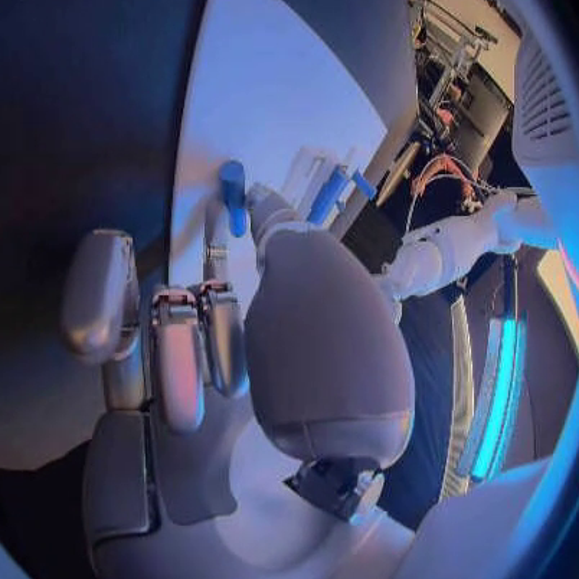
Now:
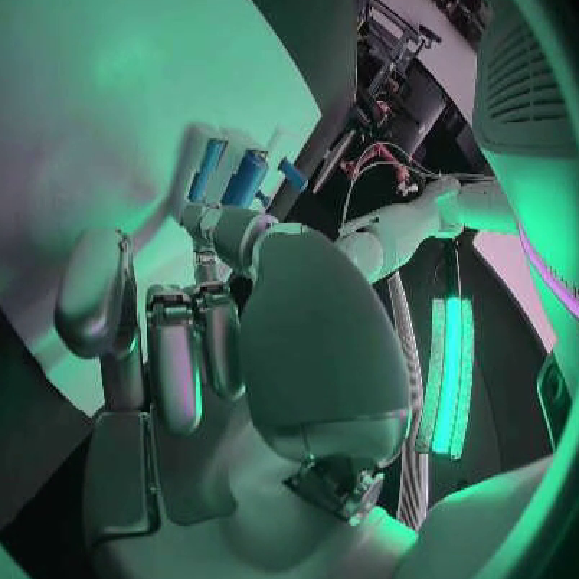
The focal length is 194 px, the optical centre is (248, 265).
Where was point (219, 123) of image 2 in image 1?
[316, 143]
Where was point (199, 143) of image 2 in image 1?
[307, 160]
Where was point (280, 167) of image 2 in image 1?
[353, 177]
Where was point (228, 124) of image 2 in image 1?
[321, 144]
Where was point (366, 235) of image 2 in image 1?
[427, 245]
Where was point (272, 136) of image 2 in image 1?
[349, 151]
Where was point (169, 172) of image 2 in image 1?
[283, 177]
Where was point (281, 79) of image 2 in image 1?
[357, 109]
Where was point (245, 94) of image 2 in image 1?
[333, 124]
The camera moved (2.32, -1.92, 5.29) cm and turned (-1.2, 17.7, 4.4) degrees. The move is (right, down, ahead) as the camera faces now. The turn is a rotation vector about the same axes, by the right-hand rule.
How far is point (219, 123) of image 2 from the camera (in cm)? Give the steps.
Match in image 1: (316, 143)
Lens distortion: too large to triangulate
Depth ≈ 11.3 cm
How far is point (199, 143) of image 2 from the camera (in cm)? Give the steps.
Match in image 1: (307, 160)
Lens distortion: too large to triangulate
Depth ≈ 10.1 cm
